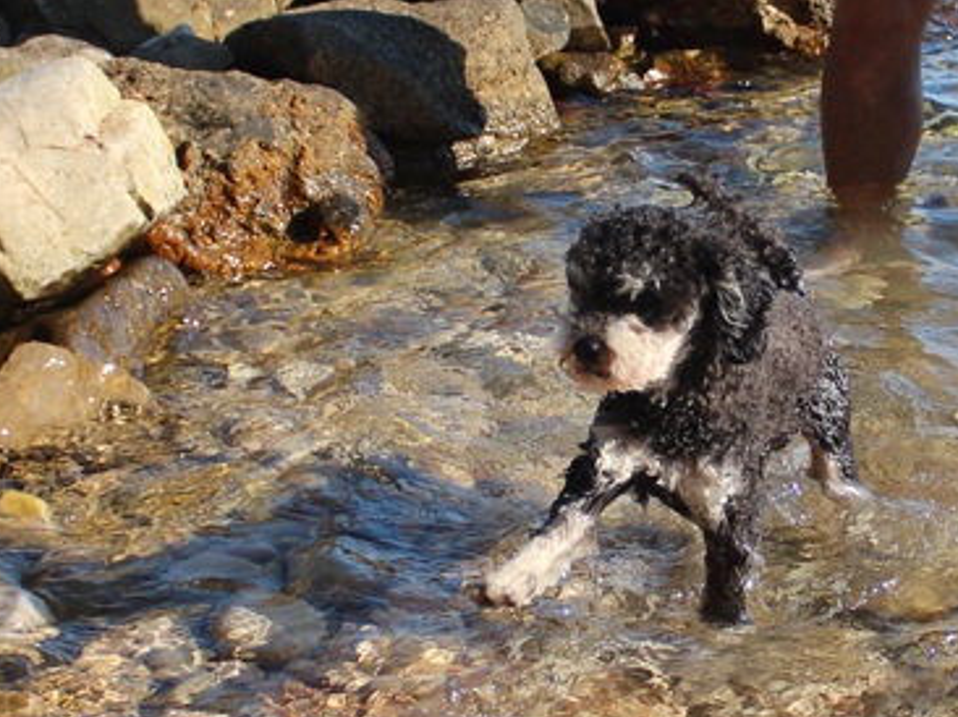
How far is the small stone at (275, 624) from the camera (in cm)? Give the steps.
Endpoints: (209, 621), (326, 634)
Actual span ≈ 34.3 cm
Apparent span = √((326 − 209)² + (634 − 621)²) = 118 px
Focal length ≈ 1610 px
Distance from the camera = focal length × actual span ÷ apparent span = 1610 × 34.3 ÷ 118 = 468.0 cm
